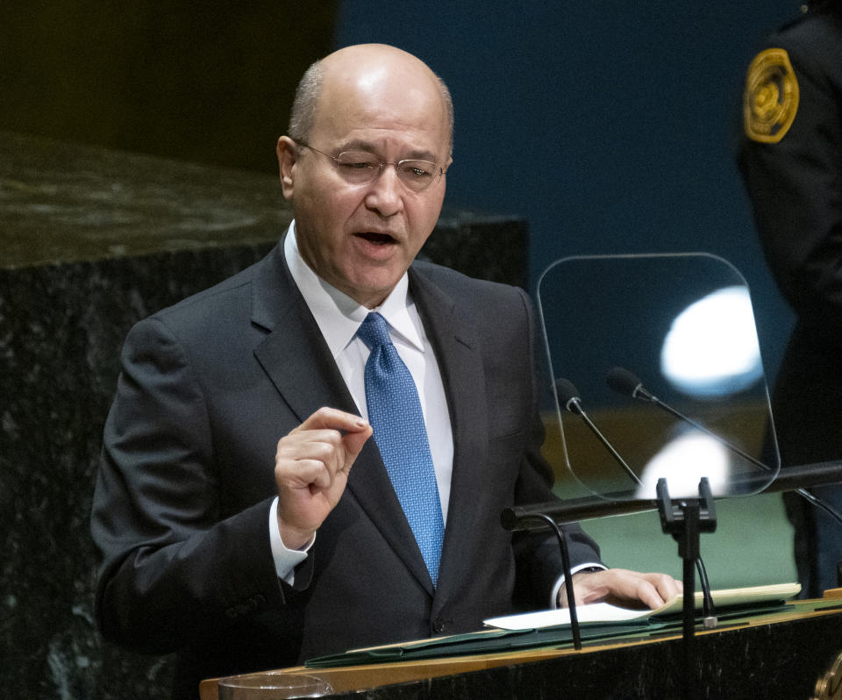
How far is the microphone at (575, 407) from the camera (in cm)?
944.3
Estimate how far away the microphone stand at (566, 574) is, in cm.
937.4
